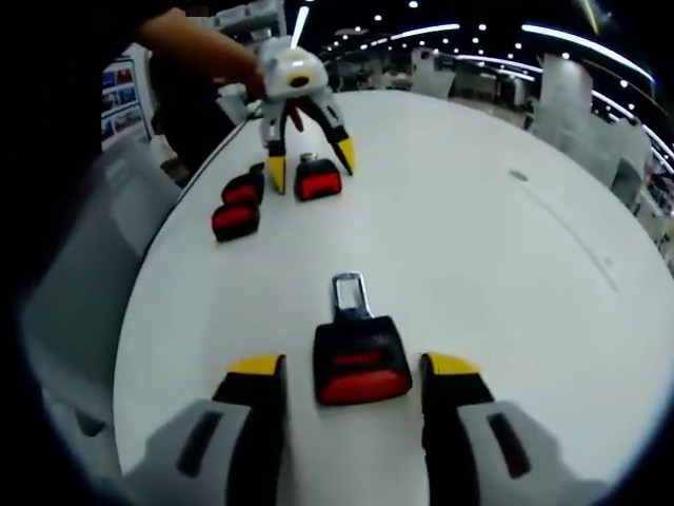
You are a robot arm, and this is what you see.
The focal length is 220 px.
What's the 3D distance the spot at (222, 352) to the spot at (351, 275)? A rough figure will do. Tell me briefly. About 11 cm, straight-line.
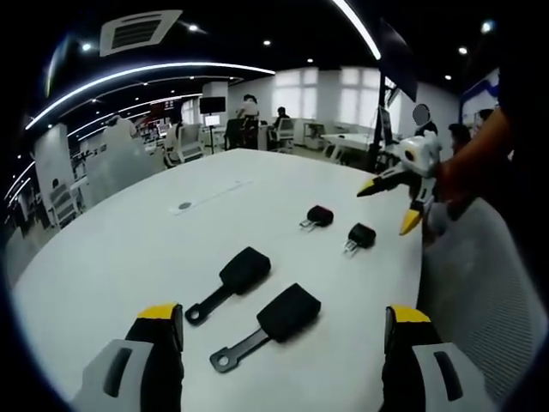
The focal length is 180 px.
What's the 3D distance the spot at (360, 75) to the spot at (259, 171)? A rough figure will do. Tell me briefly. About 517 cm, straight-line.
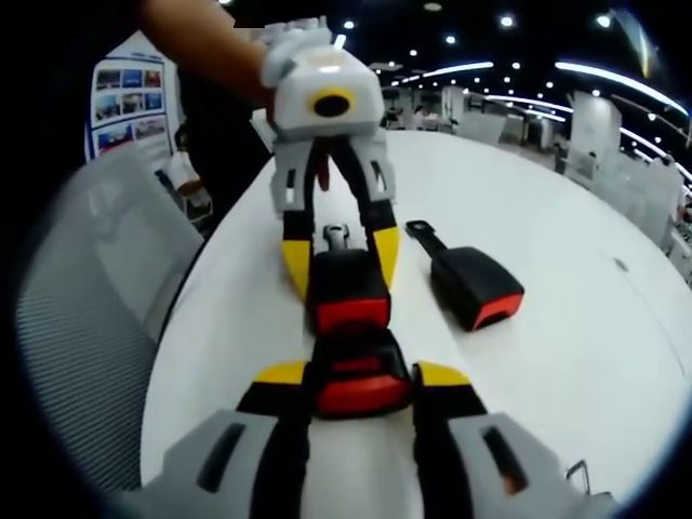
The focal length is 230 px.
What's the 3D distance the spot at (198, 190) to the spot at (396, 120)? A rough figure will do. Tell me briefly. About 477 cm, straight-line.
